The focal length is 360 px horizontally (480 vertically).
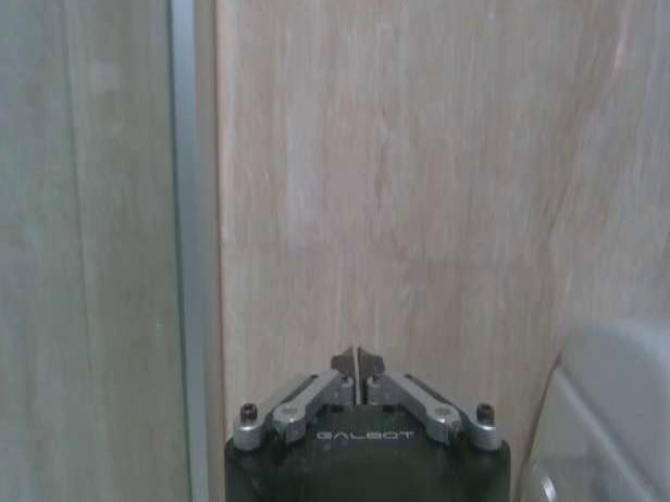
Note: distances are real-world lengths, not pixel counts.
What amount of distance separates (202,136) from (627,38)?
431 mm

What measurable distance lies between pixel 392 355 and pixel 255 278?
0.169 meters

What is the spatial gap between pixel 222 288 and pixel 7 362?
1.118ft

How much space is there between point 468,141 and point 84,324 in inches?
20.60

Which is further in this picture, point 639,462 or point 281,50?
point 281,50

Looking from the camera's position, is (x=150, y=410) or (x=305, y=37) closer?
(x=305, y=37)

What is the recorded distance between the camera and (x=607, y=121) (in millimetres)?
340

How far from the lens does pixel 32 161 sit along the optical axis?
0.455m

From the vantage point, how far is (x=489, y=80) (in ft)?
1.156

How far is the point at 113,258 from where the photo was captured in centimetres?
46.6

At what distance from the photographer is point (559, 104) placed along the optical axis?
34.5cm

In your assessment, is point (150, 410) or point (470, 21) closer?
point (470, 21)

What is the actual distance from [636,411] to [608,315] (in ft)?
0.468

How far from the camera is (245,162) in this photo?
402 millimetres

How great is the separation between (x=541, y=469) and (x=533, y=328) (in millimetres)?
130

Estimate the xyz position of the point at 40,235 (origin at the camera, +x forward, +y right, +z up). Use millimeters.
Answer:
(474, -389, 16)

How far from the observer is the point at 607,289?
356 millimetres

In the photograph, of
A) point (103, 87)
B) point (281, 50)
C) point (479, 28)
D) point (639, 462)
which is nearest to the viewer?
point (639, 462)

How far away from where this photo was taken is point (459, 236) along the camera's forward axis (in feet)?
1.217

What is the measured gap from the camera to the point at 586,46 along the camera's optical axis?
336 millimetres

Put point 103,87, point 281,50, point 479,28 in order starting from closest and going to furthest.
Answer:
point 479,28 → point 281,50 → point 103,87

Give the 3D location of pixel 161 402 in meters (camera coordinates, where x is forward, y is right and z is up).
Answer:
(0.464, -0.226, -0.149)

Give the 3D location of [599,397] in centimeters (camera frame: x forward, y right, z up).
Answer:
(27.7, 21.4, -8.9)
